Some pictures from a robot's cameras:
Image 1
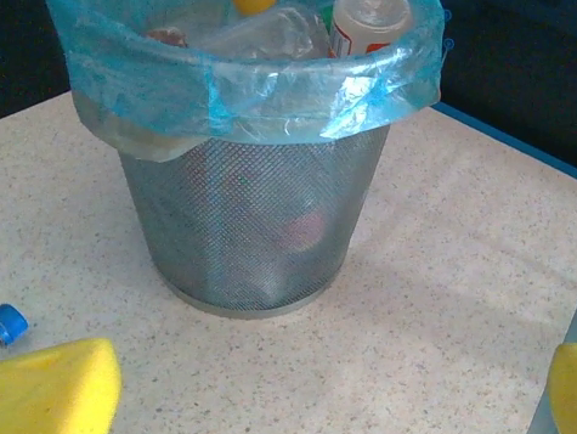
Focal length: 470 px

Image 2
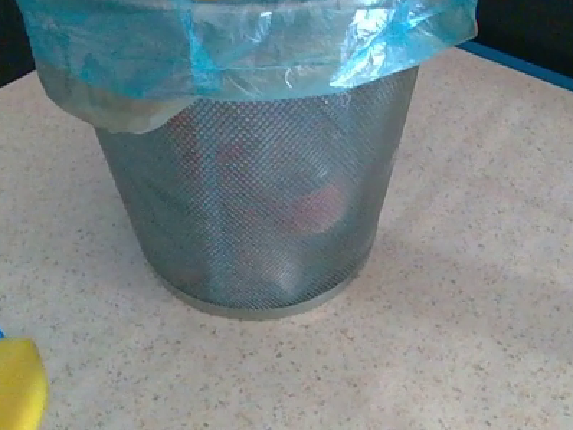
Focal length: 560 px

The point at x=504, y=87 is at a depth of 66.1 cm.
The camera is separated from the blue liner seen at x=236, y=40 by 22.8 cm.
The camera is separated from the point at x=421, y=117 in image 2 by 62.3 cm.
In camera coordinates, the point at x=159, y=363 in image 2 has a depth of 43.2 cm.
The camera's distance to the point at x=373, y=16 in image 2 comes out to 24.1 cm.
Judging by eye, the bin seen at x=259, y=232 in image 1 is 35.7 cm from the camera.
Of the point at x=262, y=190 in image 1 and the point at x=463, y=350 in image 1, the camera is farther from the point at x=463, y=350 in image 1.
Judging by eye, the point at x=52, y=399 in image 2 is 41.5 cm from the camera.
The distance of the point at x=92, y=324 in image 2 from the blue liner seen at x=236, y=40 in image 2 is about 30.6 cm.
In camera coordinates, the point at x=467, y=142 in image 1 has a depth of 68.1 cm.
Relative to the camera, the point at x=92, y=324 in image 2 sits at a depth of 45.5 cm.
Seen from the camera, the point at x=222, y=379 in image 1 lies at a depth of 42.2 cm.
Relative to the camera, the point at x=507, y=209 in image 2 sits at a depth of 53.0 cm.
